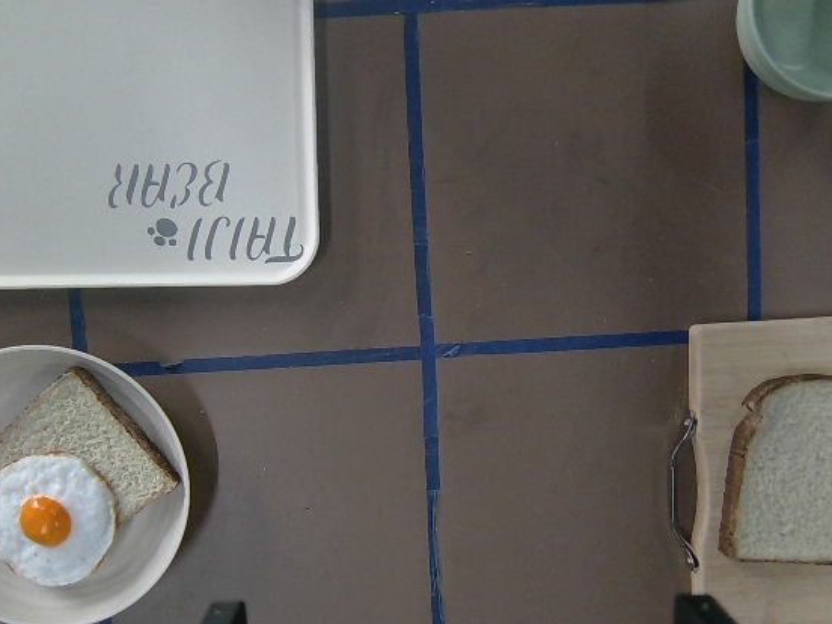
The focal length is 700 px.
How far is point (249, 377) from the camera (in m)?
0.50
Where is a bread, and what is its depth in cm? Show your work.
Location: (808, 445)
Endpoints: (795, 561), (810, 374)
Size in the image = sqrt((810 - 795)**2 + (561 - 374)**2) = 188 px
Physical size ~ 13.3 cm
Depth = focal length * physical size / size in the image = 700 * 13.3 / 188 = 49.5 cm
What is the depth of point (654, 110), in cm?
48.6
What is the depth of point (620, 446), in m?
0.51
